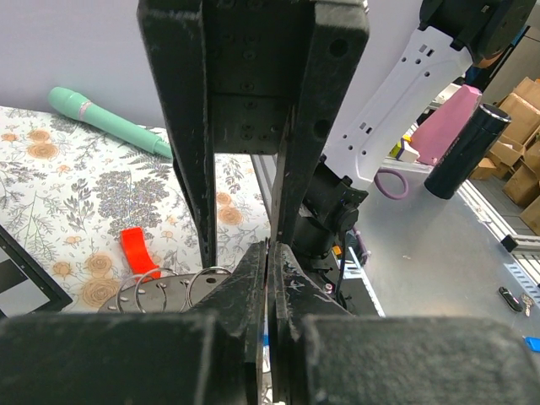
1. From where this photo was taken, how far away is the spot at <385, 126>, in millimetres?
425 millimetres
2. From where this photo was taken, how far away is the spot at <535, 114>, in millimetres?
3107 millimetres
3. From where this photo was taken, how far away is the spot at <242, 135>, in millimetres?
197 millimetres
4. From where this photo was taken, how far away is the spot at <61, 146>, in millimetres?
579 millimetres
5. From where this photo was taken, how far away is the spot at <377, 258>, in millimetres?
595 millimetres
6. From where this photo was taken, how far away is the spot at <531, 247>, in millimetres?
743 millimetres
